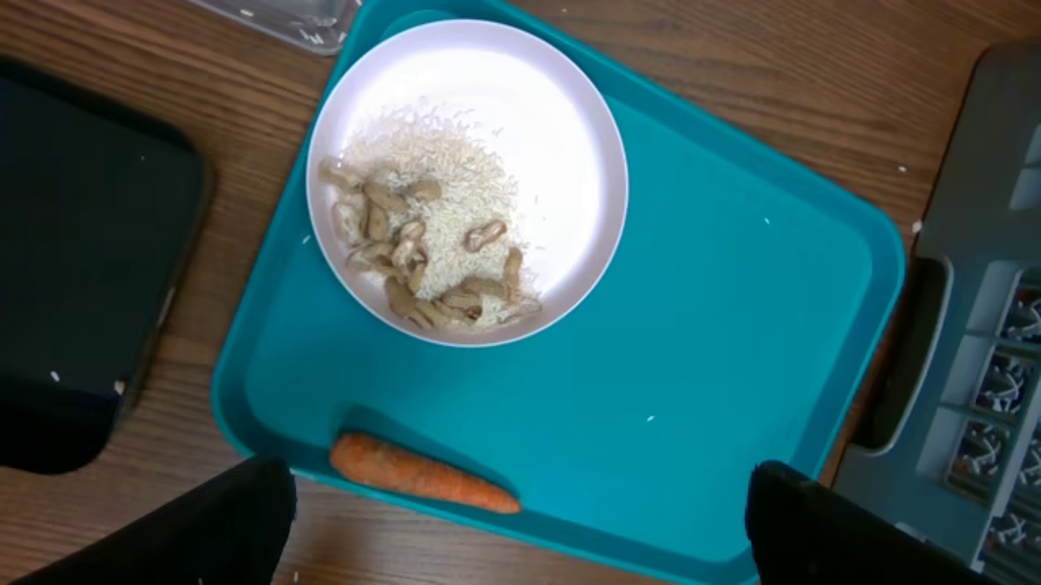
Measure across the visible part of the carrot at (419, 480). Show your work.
Real size: about 11.8 cm
Edges: (334, 448), (506, 513)
Apparent size = sqrt((506 - 334)^2 + (513 - 448)^2) = 184 px
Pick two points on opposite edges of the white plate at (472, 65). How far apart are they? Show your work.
Real size: about 18.5 cm
Edges: (308, 182), (627, 182)
Apparent size = 627 - 308 = 319 px
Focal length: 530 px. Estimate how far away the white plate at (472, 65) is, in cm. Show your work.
Distance from the camera = focal length * real size / apparent size = 530 * 18.5 / 319 = 30.7 cm
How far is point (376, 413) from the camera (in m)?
0.33
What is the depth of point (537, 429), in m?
0.35
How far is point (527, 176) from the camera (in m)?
0.33
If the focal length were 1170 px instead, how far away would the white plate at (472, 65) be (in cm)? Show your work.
Distance from the camera = focal length * real size / apparent size = 1170 * 18.5 / 319 = 67.9 cm
